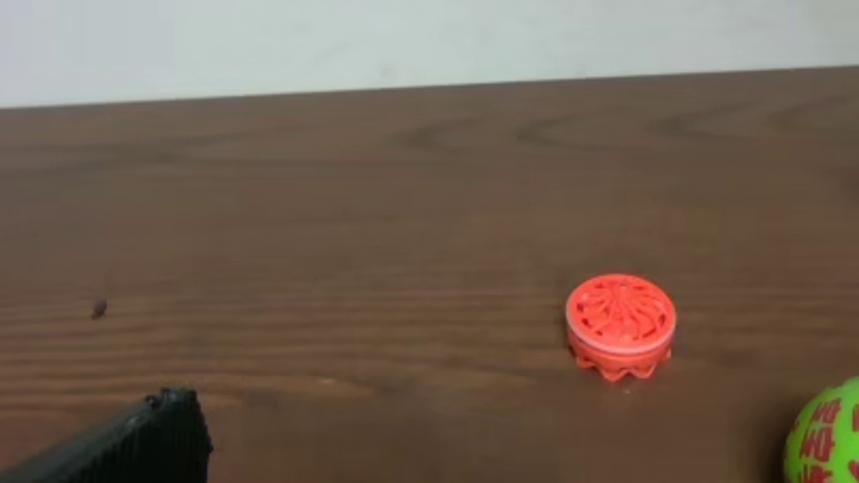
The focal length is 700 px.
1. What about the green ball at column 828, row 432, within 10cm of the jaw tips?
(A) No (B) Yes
(A)
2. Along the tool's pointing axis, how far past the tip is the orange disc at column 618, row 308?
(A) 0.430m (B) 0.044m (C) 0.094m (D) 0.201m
(D)
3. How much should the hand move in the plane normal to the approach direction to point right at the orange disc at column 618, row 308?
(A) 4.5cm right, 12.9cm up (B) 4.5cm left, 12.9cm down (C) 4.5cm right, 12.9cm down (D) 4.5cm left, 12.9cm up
(C)
